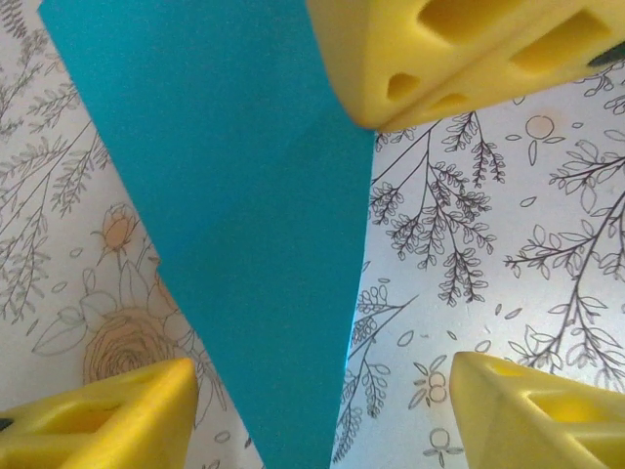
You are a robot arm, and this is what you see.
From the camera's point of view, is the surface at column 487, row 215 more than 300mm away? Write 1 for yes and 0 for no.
0
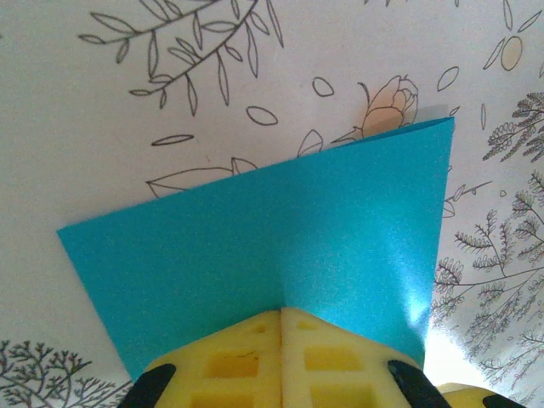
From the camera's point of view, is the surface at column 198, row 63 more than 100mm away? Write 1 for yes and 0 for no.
0
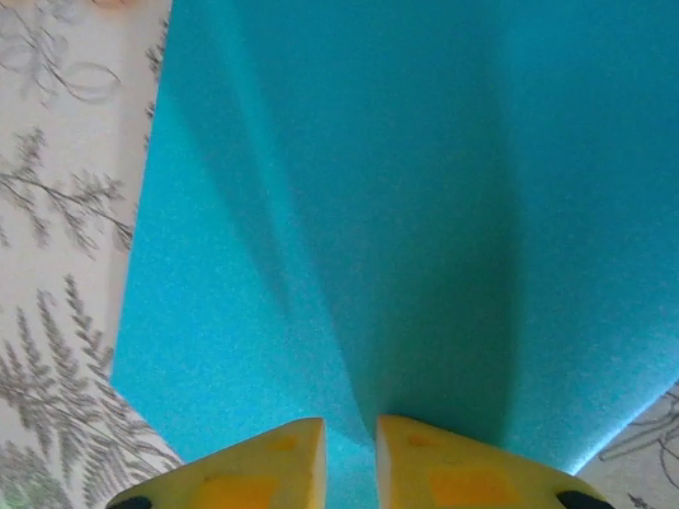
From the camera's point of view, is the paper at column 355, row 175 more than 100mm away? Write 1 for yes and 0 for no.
0
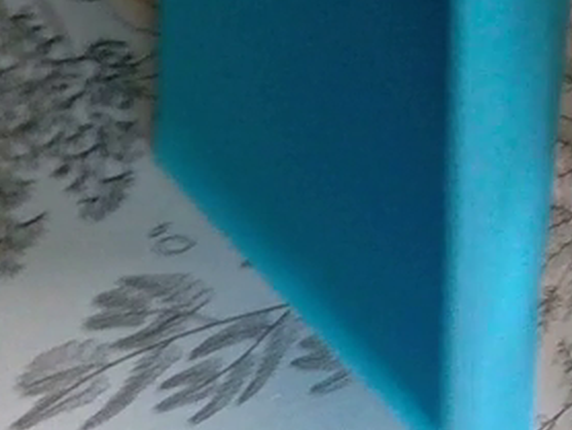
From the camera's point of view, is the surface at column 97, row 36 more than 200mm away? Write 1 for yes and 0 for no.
0
